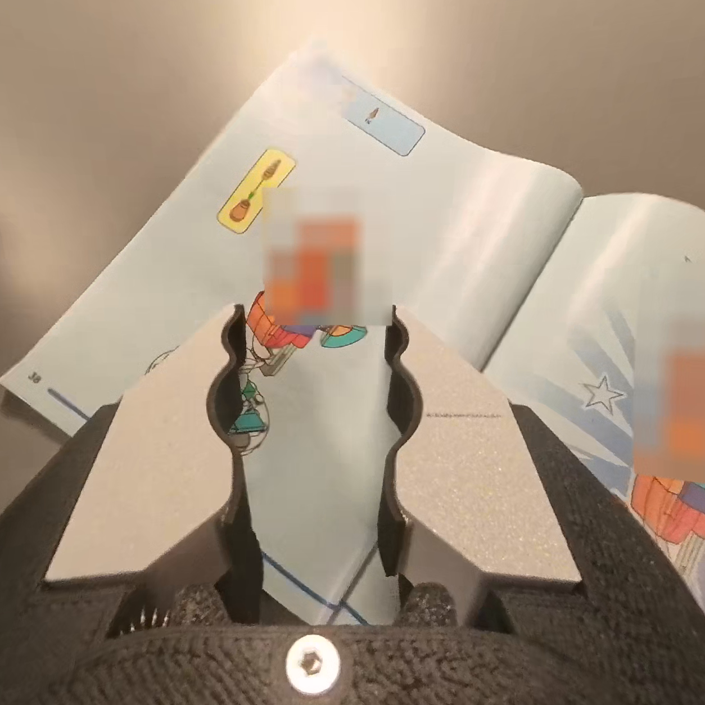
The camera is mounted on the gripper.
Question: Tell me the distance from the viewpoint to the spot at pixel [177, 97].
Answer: Approx. 6.9 inches.

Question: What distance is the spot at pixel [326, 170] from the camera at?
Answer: Approx. 6.7 inches.

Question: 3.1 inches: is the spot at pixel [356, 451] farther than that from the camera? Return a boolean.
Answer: True

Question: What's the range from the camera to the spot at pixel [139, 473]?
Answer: Approx. 3.0 inches.

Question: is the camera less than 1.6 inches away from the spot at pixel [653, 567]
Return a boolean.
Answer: False

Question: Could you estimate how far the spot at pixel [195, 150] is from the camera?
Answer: Approx. 6.7 inches.

